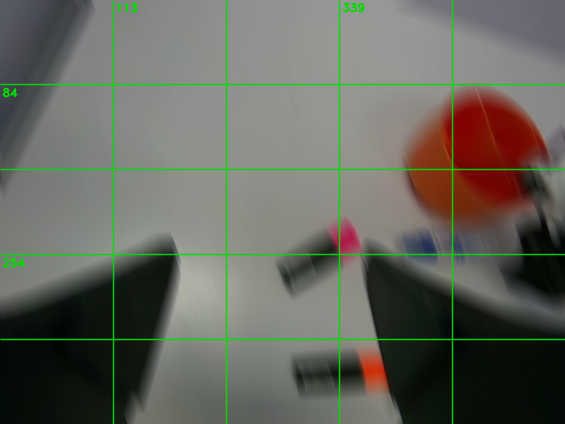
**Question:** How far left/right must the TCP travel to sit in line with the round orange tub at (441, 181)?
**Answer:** right 7.6 inches

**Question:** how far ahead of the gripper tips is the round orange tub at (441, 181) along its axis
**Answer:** 8.2 inches

